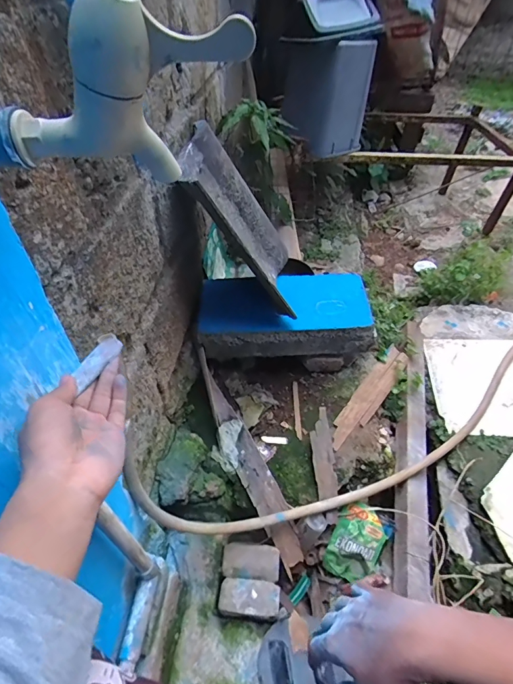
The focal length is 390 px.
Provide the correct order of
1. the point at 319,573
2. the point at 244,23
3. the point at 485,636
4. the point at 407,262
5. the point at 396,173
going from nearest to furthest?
the point at 244,23, the point at 485,636, the point at 319,573, the point at 407,262, the point at 396,173

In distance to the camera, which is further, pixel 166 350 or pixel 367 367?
pixel 367 367

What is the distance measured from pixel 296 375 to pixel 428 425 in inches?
12.64

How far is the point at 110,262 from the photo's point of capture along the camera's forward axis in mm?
494

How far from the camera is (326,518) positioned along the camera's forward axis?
767mm

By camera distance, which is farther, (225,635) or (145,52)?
(225,635)

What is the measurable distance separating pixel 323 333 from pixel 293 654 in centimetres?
57.2

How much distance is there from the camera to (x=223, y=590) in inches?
26.87

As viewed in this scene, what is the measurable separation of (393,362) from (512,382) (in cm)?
28.1

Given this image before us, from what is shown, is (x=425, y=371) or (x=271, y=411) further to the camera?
(x=425, y=371)

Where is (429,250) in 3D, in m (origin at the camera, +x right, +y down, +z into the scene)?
(0.603, -0.321, 1.374)

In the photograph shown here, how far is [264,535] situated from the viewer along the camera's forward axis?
0.758 meters

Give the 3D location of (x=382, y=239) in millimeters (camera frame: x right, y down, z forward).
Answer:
(462, -375, 1441)

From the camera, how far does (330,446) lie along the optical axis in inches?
32.35

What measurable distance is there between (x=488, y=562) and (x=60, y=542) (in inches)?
29.84

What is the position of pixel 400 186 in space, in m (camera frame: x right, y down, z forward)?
(0.642, -0.692, 1.749)

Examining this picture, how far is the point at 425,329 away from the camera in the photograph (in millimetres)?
1064

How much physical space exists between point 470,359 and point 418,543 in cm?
49.5

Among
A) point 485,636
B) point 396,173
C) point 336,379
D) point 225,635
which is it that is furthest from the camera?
point 396,173

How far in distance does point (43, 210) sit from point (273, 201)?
862 mm

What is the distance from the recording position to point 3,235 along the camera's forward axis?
0.943 ft

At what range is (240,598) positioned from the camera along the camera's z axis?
66.8 cm

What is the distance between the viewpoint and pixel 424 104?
1551 millimetres
